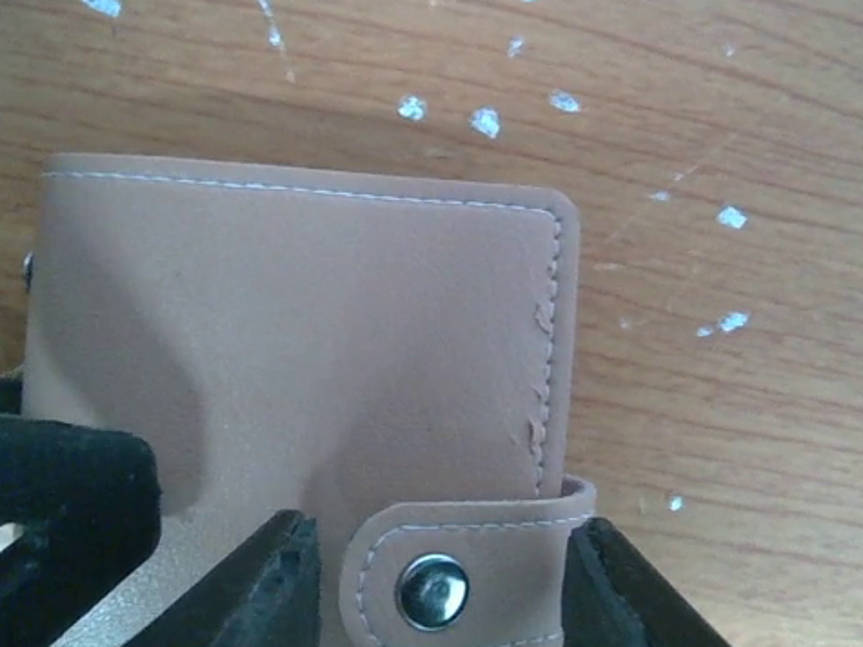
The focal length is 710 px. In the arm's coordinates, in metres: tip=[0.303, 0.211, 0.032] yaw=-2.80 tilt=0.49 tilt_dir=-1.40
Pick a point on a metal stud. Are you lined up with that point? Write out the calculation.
Metal stud: at (433, 584)
Spot straight below the gripper: (450, 546)
Gap right in the image ≈ -0.002 m
Gap up in the image ≈ -0.003 m
Image right, in the arm's axes = (cos(yaw), sin(yaw)) = (cos(-2.80), sin(-2.80)) = (-0.942, -0.335)
Image up, in the arm's axes = (-sin(yaw), cos(yaw)) = (0.335, -0.942)
Move = gap right × image right + gap up × image up = -0.002 × (-0.942, -0.335) + (-0.003) × (0.335, -0.942) = (0.001, 0.003) m
New position = tip + move = (0.303, 0.211) + (0.001, 0.003) = (0.304, 0.214) m
Distance to move = √(0.001² + 0.003²) = 0.003 m
Lined up (within 0.02 m)? 0.003 < 0.02, so yes
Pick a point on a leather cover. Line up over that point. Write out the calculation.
Leather cover: at (340, 348)
Spot straight below the gripper: (450, 546)
Gap right in the image ≈ -0.014 m
Gap up in the image ≈ 0.026 m
Image right, in the arm's axes = (cos(yaw), sin(yaw)) = (cos(-2.80), sin(-2.80)) = (-0.942, -0.335)
Image up, in the arm's axes = (-sin(yaw), cos(yaw)) = (0.335, -0.942)
Move = gap right × image right + gap up × image up = -0.014 × (-0.942, -0.335) + 0.026 × (0.335, -0.942) = (0.022, -0.020) m
New position = tip + move = (0.303, 0.211) + (0.022, -0.020) = (0.325, 0.191) m
Distance to move = √(0.022² + (-0.020)²) = 0.030 m
Lined up to begin with (within 0.02 m)? 0.030 ≥ 0.02, so no
